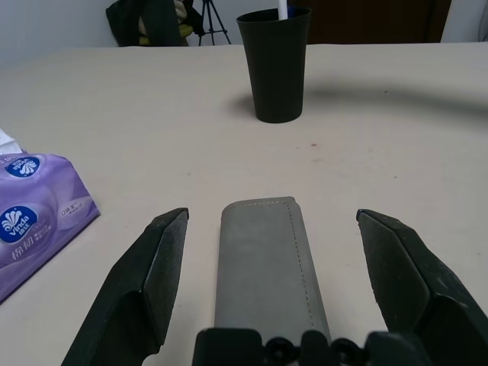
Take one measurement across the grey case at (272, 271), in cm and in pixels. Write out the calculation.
Real size ≈ 5.6 cm
Edges: (218, 277), (313, 268)
Size in pixels = sqrt((313 - 218)^2 + (277 - 268)^2) = 95 px
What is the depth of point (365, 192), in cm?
25.1
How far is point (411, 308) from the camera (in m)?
0.080
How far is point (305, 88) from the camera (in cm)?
45.3
